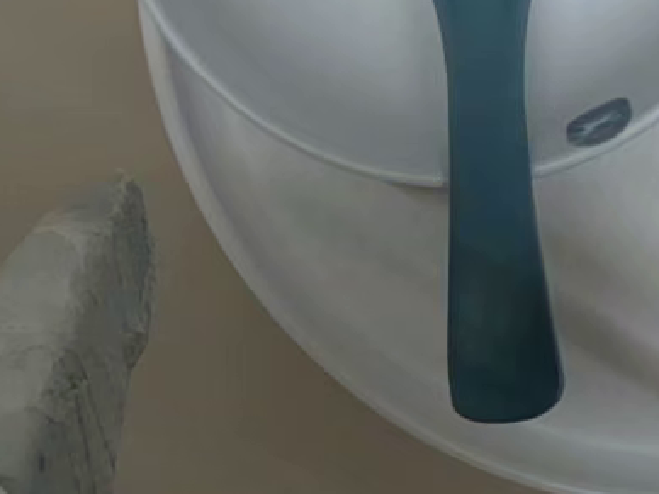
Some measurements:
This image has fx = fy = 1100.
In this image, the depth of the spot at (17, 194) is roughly 28.3 cm.
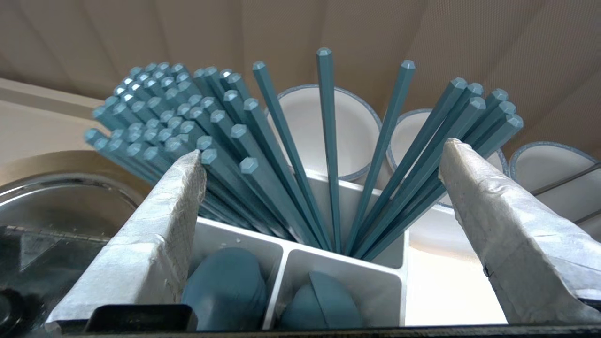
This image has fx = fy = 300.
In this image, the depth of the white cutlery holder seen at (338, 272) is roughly 19.1 cm.
